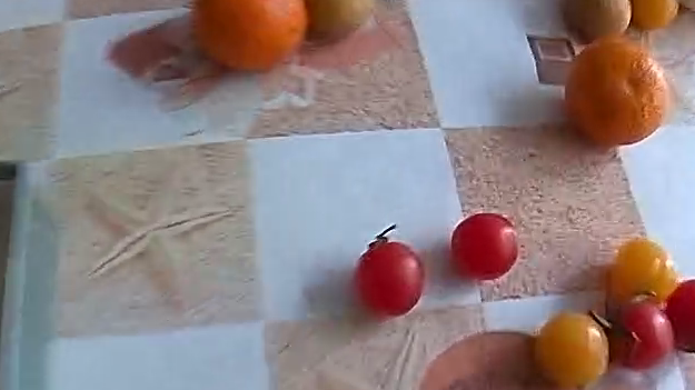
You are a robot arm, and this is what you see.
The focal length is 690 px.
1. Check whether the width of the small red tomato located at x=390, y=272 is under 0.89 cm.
No
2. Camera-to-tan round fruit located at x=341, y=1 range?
21.8 cm
